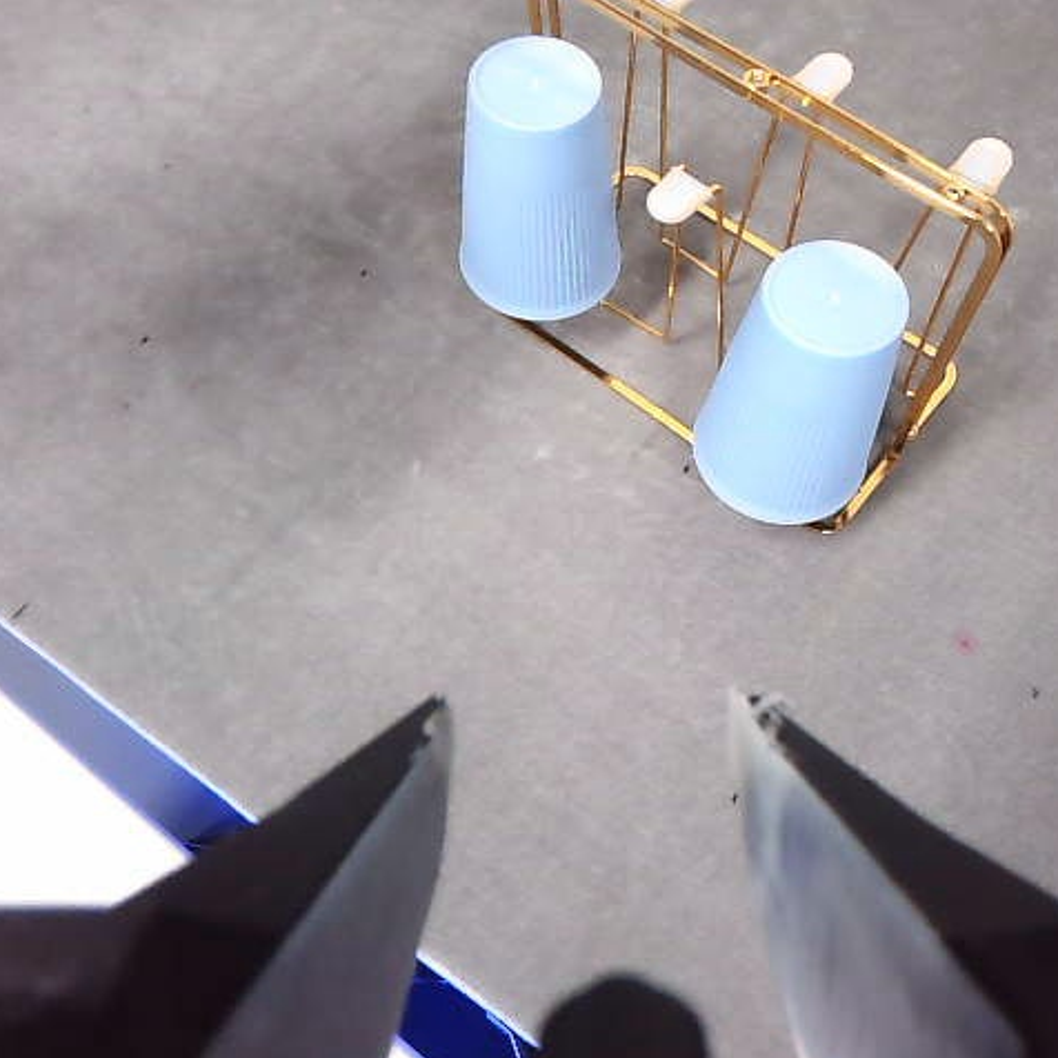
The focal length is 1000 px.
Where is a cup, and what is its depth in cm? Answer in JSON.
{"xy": [539, 254], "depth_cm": 45.3}
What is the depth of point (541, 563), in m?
0.488
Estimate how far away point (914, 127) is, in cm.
60.3
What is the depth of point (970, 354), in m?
0.537
